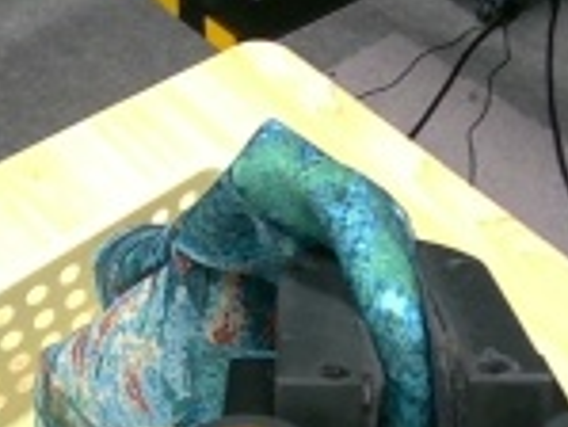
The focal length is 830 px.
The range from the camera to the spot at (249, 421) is 71 mm.
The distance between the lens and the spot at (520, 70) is 1604 mm.
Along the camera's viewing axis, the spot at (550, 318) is 412 mm out.
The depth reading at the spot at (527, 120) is 1512 mm.
